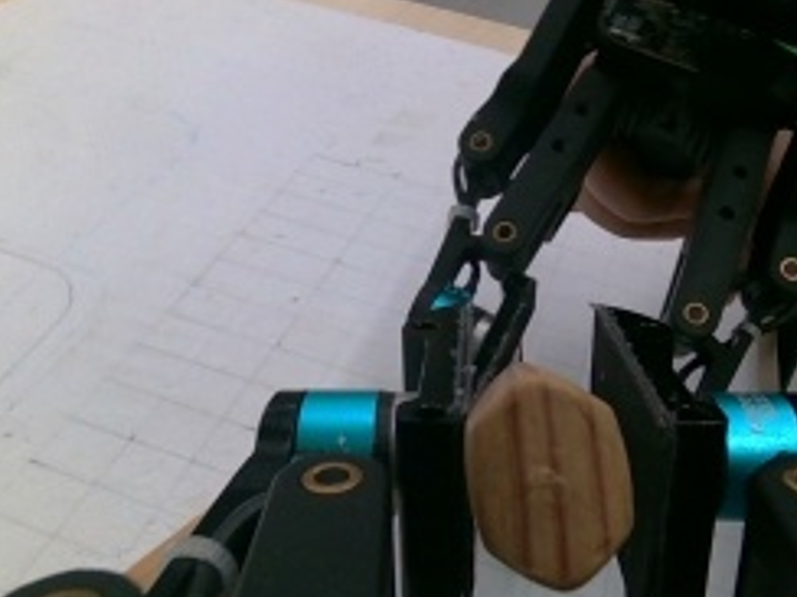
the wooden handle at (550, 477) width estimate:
1.7 cm
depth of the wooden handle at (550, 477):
7.5 cm
